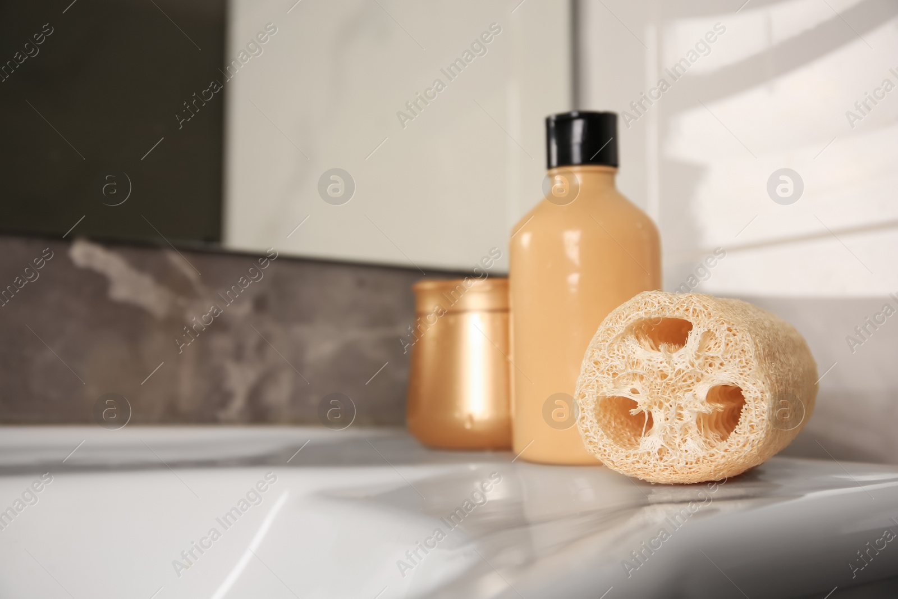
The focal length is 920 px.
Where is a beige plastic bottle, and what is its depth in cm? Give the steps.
Location: (570, 279)
Edges: (538, 460), (600, 112)
Size in pixels = √((600 - 538)² + (460 - 112)²) = 353 px
Real size ≈ 18.1 cm
Distance = focal length × real size / size in pixels = 920 × 18.1 / 353 = 47.2 cm
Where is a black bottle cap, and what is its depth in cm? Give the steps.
Location: (581, 139)
Edges: (546, 141), (616, 136)
Size in pixels = √((616 - 546)² + (141 - 136)²) = 70 px
Real size ≈ 3.7 cm
Distance = focal length × real size / size in pixels = 920 × 3.7 / 70 = 48.6 cm
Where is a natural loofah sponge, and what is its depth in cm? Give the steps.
Location: (691, 388)
Edges: (577, 399), (815, 375)
Size in pixels = √((815 - 577)² + (399 - 375)²) = 239 px
Real size ≈ 10.2 cm
Distance = focal length × real size / size in pixels = 920 × 10.2 / 239 = 39.3 cm
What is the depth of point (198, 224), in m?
0.578
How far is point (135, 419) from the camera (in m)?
0.555
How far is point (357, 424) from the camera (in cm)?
62.8
